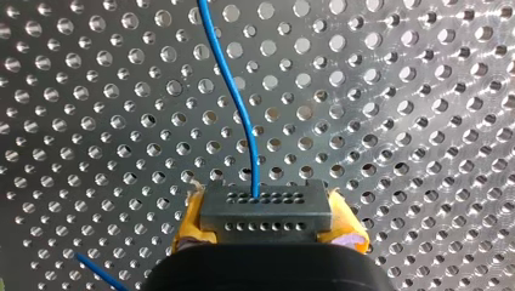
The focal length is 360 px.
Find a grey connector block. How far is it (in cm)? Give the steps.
Location: (281, 217)
Edges: (200, 212), (329, 210)
Size in pixels = √((329 - 200)² + (212 - 210)²) = 129 px
Physical size ≈ 3.9 cm
Distance = focal length × physical size / size in pixels = 360 × 3.9 / 129 = 10.9 cm
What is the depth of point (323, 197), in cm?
11.8
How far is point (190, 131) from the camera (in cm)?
23.7
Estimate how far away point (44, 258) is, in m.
0.281
